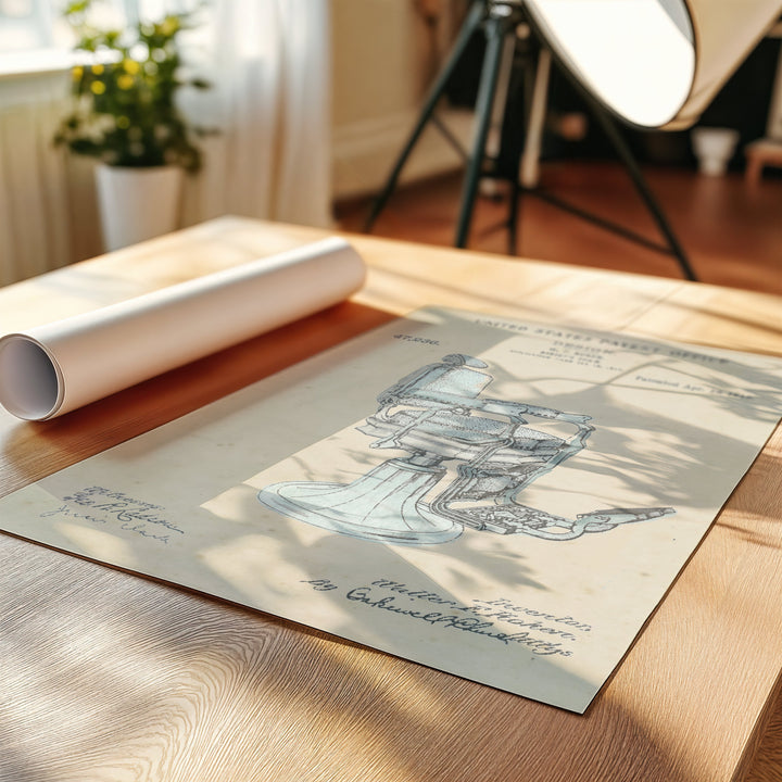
sensor-to-black tripod leg at column 482, row 121 distance: 3.70 meters.
